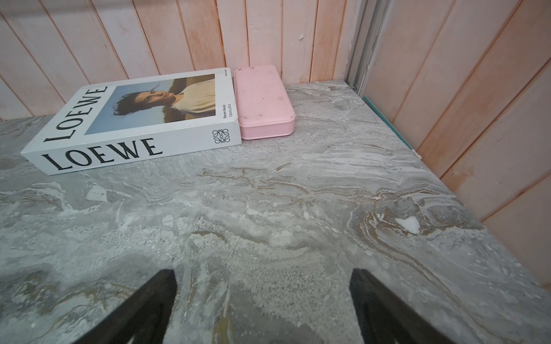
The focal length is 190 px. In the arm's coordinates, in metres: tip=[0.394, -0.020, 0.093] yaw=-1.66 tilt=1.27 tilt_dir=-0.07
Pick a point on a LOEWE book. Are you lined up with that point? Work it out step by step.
LOEWE book: at (134, 119)
Where the gripper would land if lowered vertically: (272, 318)
Error right in the picture ≈ -0.191 m
Error up in the picture ≈ 0.211 m
Picture right, in the arm's axes = (cos(yaw), sin(yaw)) = (cos(-1.66), sin(-1.66)) = (-0.089, -0.996)
Picture up, in the arm's axes = (-sin(yaw), cos(yaw)) = (0.996, -0.089)
Move = error right × picture right + error up × picture up = -0.191 × (-0.089, -0.996) + 0.211 × (0.996, -0.089) = (0.227, 0.171) m
Goal = tip + move = (0.394, -0.020) + (0.227, 0.171) = (0.621, 0.151) m
Distance to move = √(0.227² + 0.171²) = 0.284 m
Lined up (within 0.02 m)? 0.284 ≥ 0.02, so no
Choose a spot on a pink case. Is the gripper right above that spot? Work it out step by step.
Pink case: at (262, 101)
Where the gripper would land if lowered vertically: (272, 318)
Error right in the picture ≈ -0.008 m
Error up in the picture ≈ 0.259 m
Picture right, in the arm's axes = (cos(yaw), sin(yaw)) = (cos(-1.66), sin(-1.66)) = (-0.089, -0.996)
Picture up, in the arm's axes = (-sin(yaw), cos(yaw)) = (0.996, -0.089)
Move = error right × picture right + error up × picture up = -0.008 × (-0.089, -0.996) + 0.259 × (0.996, -0.089) = (0.259, -0.015) m
Goal = tip + move = (0.394, -0.020) + (0.259, -0.015) = (0.653, -0.035) m
Distance to move = √(0.259² + (-0.015)²) = 0.259 m
Lined up (within 0.02 m)? 0.259 ≥ 0.02, so no
